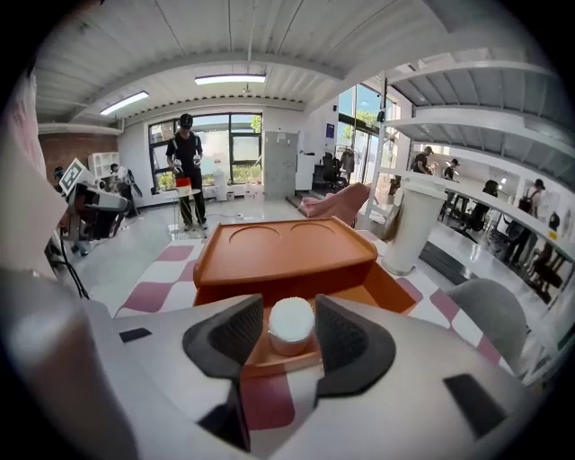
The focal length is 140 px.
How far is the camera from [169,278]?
0.641ft

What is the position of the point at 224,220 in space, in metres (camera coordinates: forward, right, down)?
(2.432, -1.241, -0.162)

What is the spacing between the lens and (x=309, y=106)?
304.4cm

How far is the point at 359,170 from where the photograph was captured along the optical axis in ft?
16.455

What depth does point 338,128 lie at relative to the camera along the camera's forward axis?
403.5 centimetres

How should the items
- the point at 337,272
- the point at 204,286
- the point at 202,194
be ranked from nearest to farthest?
1. the point at 204,286
2. the point at 337,272
3. the point at 202,194

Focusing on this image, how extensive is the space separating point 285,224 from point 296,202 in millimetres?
3152

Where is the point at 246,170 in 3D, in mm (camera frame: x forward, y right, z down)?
(3986, -1350, -1864)

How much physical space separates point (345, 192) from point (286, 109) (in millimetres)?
3814

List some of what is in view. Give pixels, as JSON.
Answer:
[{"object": "small white round-topped jar", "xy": [291, 322]}]

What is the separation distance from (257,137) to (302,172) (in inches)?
69.87

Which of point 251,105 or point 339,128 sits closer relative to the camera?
point 251,105

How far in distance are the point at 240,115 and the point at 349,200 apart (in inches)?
163.30

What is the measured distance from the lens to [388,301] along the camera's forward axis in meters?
0.154

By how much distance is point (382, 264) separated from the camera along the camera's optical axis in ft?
0.850

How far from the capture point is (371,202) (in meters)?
1.202

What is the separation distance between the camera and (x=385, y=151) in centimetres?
491.2

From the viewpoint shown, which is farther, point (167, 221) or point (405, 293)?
point (167, 221)
